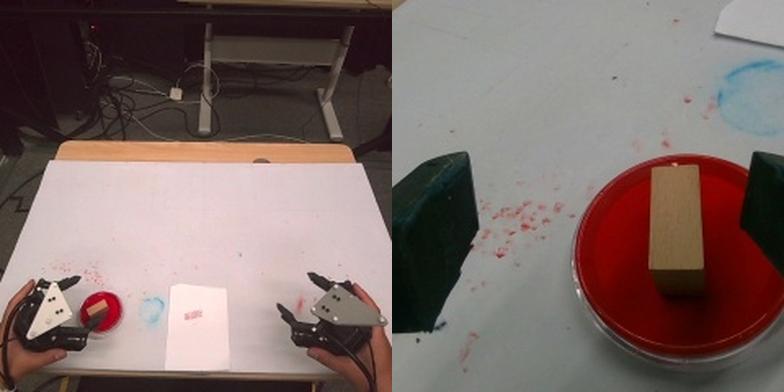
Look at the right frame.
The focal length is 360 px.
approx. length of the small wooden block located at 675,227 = 4.2 centimetres
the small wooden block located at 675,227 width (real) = 1.4 centimetres
